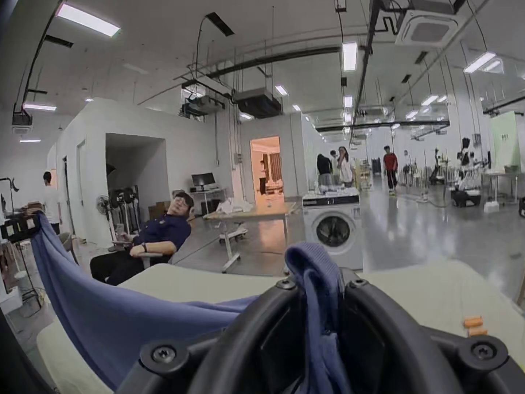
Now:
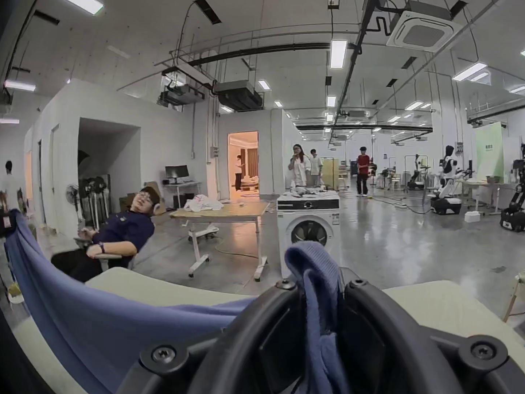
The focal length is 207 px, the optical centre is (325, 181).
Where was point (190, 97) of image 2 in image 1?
[211, 108]
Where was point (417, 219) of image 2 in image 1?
[439, 213]
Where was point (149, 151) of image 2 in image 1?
[175, 161]
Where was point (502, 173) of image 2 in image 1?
[519, 161]
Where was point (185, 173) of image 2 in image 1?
[211, 180]
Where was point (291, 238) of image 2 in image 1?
[316, 233]
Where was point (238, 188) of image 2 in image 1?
[263, 192]
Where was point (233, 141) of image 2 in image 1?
[255, 147]
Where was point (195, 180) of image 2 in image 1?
[221, 187]
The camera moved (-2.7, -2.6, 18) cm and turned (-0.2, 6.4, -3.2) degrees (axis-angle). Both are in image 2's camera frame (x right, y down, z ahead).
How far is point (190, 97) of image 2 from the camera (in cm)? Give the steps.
Same point in image 1: (211, 108)
Lens distortion: too large to triangulate
Depth by eye ≈ 519.4 cm
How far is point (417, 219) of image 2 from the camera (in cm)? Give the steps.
Same point in image 1: (439, 213)
Lens distortion: too large to triangulate
Depth by eye ≈ 402.8 cm
